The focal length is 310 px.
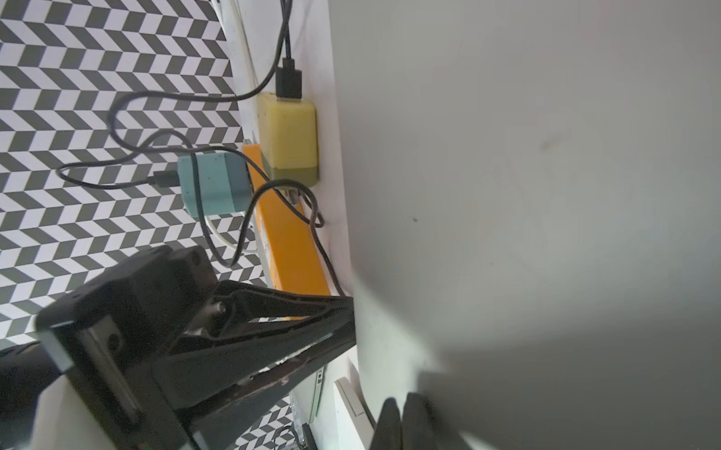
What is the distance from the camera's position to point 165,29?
1.673 ft

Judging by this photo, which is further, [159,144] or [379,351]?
[159,144]

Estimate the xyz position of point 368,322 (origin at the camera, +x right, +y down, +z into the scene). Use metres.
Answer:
(0.004, 0.038, 0.127)

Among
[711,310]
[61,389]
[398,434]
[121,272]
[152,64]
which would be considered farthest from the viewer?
[152,64]

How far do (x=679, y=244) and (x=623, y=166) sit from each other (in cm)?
1.1

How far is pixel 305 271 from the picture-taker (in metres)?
0.210

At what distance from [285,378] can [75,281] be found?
24.45 inches

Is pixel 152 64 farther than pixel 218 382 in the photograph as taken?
Yes

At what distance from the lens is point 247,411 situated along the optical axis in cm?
13.8

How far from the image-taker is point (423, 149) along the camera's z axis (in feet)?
0.220

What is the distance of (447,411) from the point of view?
0.273ft

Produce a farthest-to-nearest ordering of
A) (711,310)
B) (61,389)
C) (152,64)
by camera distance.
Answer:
(152,64) > (61,389) > (711,310)

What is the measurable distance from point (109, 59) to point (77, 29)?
4.5 cm

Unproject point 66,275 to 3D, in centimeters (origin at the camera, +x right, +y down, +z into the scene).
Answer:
(-50.7, 8.2, 54.7)

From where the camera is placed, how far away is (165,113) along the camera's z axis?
0.540 metres

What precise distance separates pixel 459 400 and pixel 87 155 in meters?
0.649

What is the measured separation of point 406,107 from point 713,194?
0.167 feet

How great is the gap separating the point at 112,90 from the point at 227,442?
1.868ft

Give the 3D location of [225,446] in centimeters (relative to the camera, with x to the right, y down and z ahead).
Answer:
(-6.0, 9.2, 13.6)

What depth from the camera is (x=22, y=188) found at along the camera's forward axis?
0.488 m

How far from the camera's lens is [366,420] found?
0.514ft

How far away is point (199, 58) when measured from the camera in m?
0.539

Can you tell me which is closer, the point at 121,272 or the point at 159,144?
the point at 121,272
